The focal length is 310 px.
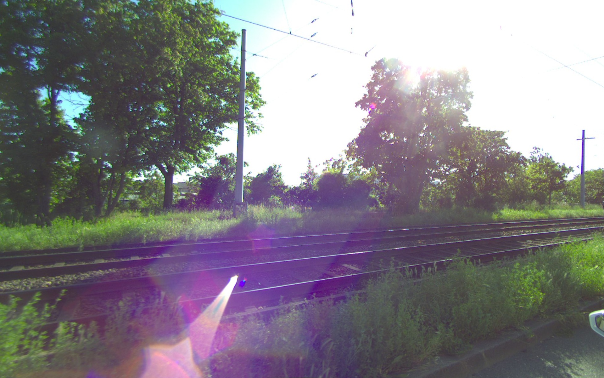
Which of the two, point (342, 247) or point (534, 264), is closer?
point (534, 264)

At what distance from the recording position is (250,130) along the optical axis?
2210cm

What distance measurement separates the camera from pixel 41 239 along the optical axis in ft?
24.3

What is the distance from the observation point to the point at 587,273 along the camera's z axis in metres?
4.30

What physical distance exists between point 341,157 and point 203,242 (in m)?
33.1

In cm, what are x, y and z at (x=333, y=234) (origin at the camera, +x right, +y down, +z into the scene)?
(98, 140, 1046)

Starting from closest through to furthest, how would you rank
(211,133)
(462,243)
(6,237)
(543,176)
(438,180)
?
(6,237) < (462,243) < (211,133) < (543,176) < (438,180)

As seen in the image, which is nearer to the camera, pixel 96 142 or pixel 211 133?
pixel 96 142

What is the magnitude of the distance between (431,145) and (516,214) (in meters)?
8.84

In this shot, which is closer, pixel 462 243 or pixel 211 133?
pixel 462 243

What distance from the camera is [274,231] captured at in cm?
1010

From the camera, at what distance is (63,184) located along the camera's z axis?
24.7 m

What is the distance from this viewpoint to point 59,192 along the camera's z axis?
2341 centimetres

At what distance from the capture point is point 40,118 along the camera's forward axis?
1373 cm

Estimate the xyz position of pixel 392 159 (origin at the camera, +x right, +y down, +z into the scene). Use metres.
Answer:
(7.31, -2.56, 25.80)

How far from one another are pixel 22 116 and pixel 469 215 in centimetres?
2130

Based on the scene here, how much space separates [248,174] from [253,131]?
635cm

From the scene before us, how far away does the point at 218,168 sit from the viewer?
25.3m

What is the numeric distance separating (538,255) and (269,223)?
7.59 metres

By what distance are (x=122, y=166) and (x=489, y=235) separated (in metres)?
15.4

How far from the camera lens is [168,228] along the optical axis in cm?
902

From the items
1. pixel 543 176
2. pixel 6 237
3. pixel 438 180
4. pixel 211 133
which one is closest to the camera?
pixel 6 237

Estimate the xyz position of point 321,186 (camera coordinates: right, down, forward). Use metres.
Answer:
(1.59, -0.44, 29.03)
